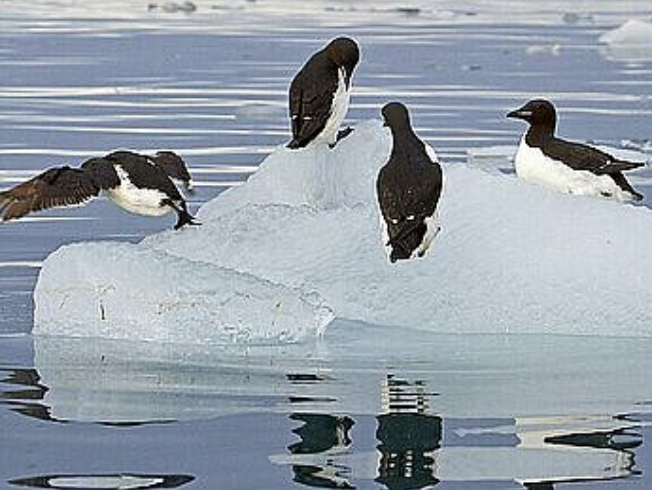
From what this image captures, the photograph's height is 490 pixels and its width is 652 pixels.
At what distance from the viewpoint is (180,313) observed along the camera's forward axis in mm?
8440

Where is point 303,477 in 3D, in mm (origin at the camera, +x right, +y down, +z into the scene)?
(-62, 633, 6469)

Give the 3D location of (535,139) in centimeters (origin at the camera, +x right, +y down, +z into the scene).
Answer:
(84, -42, 944)

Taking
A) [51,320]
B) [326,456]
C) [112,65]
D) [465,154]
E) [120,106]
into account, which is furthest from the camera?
[112,65]

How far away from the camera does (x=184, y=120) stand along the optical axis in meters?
16.7

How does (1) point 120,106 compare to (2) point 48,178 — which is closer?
(2) point 48,178

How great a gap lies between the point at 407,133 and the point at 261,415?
1874 millimetres

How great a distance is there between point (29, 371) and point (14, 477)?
1554mm

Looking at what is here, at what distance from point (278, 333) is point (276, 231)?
2.43ft

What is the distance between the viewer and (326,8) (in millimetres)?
30652

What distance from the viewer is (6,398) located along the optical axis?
24.7 feet

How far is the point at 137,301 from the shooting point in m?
8.47

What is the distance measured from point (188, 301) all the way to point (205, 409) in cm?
111

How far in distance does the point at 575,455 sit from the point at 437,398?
2.89 feet

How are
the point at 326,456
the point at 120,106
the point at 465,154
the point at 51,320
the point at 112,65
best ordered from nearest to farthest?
the point at 326,456
the point at 51,320
the point at 465,154
the point at 120,106
the point at 112,65

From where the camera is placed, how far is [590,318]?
28.3 ft

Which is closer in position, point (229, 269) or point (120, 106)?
point (229, 269)

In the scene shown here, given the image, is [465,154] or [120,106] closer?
[465,154]

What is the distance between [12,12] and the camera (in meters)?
30.1

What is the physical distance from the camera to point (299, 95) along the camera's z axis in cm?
961

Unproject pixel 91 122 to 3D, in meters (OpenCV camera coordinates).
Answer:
(-1.63, -0.86, 16.53)

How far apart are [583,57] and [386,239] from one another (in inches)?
569

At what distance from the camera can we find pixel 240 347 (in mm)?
8419
